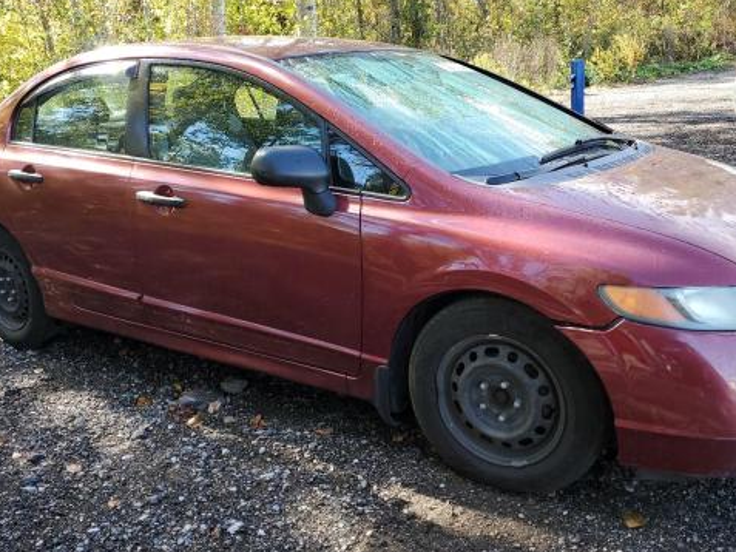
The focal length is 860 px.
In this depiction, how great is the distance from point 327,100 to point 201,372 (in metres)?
1.71

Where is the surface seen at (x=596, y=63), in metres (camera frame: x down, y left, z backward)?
(-4.42, -4.77, -17.93)

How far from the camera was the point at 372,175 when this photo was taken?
3293 millimetres

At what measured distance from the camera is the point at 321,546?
2.94 m

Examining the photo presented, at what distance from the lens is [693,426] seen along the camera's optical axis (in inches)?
105

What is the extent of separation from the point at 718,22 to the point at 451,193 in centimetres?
2081

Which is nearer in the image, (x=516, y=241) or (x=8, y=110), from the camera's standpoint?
(x=516, y=241)

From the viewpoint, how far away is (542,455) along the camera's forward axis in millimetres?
3027

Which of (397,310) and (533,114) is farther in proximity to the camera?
(533,114)

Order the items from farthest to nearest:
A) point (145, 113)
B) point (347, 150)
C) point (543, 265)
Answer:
1. point (145, 113)
2. point (347, 150)
3. point (543, 265)

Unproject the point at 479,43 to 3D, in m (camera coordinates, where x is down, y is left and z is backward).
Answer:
(-4.79, -2.30, -17.84)

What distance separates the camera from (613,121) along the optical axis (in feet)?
40.7

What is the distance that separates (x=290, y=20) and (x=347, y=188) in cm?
1239

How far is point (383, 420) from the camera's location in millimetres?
3718

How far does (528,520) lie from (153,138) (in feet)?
7.73

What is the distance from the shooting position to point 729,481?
10.4ft

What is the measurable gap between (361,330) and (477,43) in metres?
15.5

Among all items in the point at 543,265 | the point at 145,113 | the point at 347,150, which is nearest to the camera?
the point at 543,265

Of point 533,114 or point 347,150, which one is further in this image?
point 533,114

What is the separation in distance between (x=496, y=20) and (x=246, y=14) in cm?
707

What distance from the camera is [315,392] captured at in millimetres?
4143

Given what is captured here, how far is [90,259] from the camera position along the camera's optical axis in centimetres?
420

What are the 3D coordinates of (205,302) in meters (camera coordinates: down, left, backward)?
(0.12, 0.71, -3.79)
